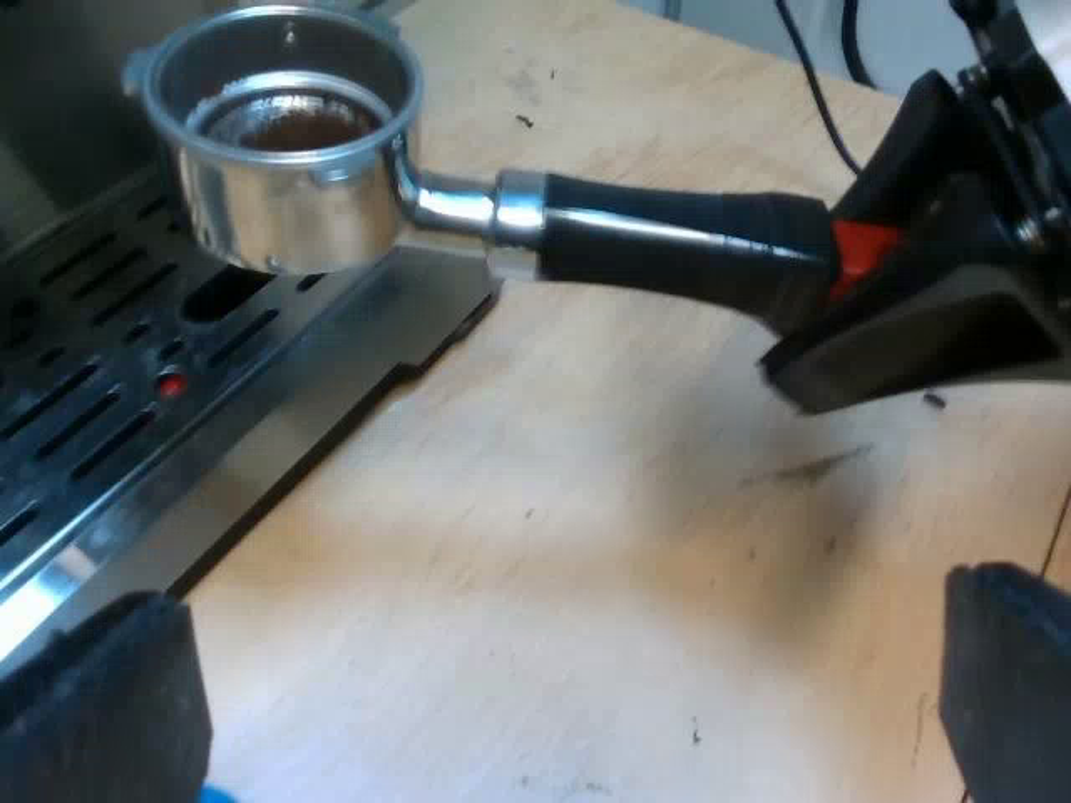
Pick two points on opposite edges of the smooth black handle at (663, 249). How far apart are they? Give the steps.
Actual size ~ 6.8 cm
Edge pixels: (542, 236), (836, 269)
Size in pixels = sqrt((836 - 542)**2 + (269 - 236)**2) = 296 px
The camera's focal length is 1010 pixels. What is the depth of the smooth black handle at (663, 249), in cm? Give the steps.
Depth = focal length * actual size / size in pixels = 1010 * 6.8 / 296 = 23.2 cm
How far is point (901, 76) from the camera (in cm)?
124.9
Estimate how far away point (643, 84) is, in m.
0.611
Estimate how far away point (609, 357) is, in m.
0.450
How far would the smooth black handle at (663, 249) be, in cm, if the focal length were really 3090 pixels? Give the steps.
Depth = focal length * actual size / size in pixels = 3090 * 6.8 / 296 = 71.0 cm
